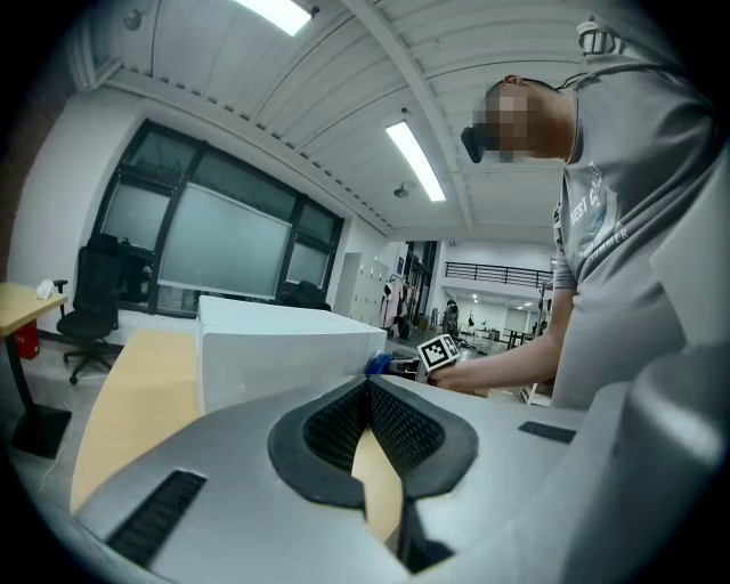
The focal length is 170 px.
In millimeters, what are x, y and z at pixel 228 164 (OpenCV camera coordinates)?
(-2009, -1829, 1739)

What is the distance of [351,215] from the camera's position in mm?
3232

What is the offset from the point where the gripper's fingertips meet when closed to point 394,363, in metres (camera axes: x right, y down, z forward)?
(0.063, 0.144, 0.340)

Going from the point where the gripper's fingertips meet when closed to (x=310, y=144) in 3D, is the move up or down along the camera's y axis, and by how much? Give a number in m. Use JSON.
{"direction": "up", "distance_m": 2.052}

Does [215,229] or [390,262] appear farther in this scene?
[390,262]

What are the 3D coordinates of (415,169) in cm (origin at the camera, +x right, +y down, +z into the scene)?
(51.5, -133.1, 161.3)

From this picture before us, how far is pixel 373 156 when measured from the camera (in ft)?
6.520

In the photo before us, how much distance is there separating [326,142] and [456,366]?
2.682 metres

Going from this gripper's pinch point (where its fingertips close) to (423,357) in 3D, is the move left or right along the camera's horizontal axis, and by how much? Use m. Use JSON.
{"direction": "right", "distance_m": 0.126}

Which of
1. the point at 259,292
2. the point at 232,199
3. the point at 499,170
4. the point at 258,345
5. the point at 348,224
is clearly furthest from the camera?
the point at 348,224

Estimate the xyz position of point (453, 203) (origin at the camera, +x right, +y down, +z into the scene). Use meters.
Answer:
(1.455, -1.508, 2.594)

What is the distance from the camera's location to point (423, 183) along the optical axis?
1.804 meters

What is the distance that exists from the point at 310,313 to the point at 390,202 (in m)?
3.139

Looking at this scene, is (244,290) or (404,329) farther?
(404,329)

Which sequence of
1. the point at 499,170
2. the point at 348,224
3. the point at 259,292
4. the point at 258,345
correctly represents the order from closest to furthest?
the point at 258,345 → the point at 499,170 → the point at 259,292 → the point at 348,224

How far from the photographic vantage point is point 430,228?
361.0 centimetres

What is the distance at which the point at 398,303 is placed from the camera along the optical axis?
4397mm

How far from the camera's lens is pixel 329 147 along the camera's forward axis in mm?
1904

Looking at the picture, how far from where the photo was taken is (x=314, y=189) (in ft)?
8.327

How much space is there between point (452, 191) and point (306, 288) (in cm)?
253.3

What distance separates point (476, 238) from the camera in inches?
119.44

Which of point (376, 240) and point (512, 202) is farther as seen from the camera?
point (376, 240)

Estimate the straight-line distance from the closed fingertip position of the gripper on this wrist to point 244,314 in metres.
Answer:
0.346

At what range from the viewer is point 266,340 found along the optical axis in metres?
0.243

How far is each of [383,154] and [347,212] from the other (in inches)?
56.29

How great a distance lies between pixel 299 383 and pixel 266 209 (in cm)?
294.2

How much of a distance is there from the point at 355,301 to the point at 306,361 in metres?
2.684
